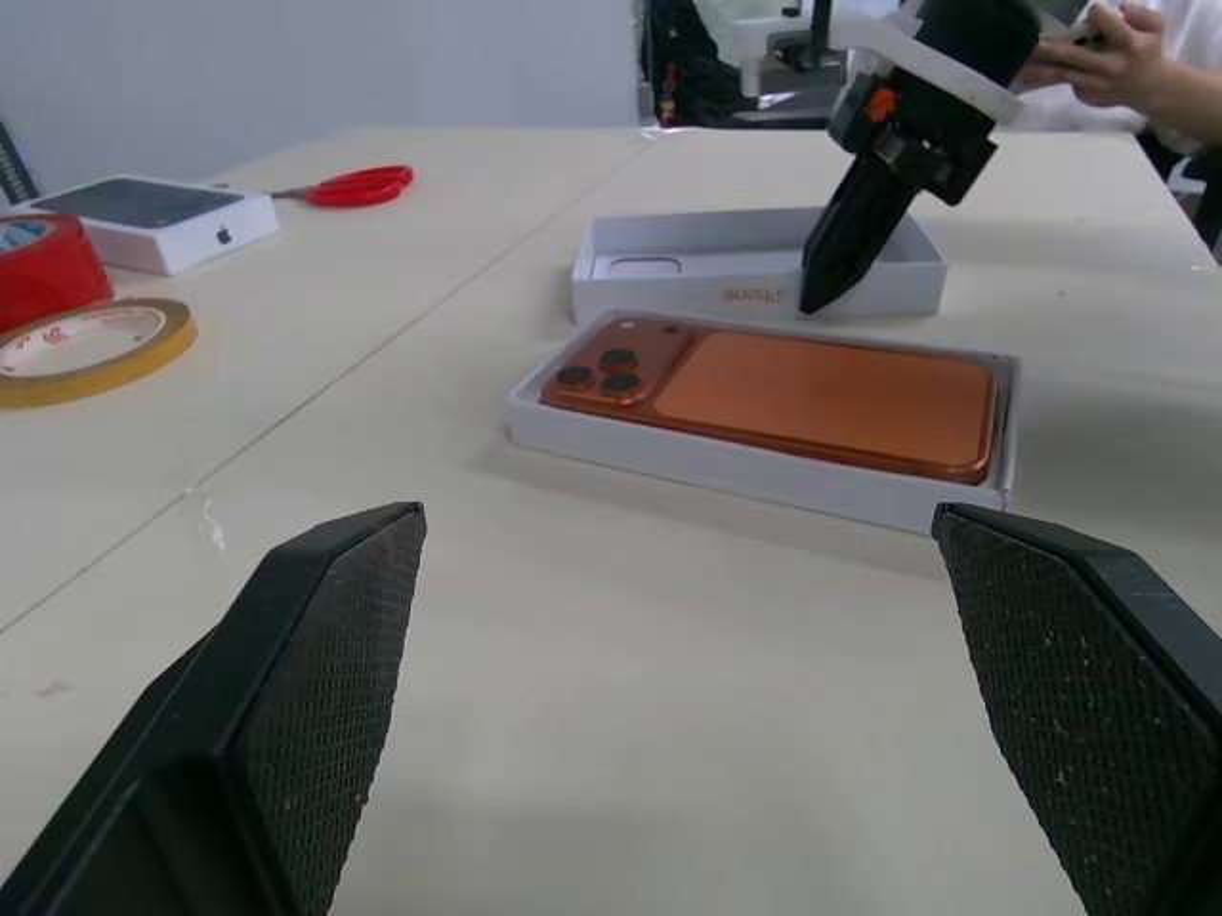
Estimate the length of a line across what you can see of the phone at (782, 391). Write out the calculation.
Physical span ≈ 15.6 cm
Edge pixels: (570, 358), (996, 425)
Span in pixels = √((996 - 570)² + (425 - 358)²) = 431 px
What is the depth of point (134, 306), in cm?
42.9
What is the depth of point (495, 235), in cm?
50.8
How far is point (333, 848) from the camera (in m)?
0.07
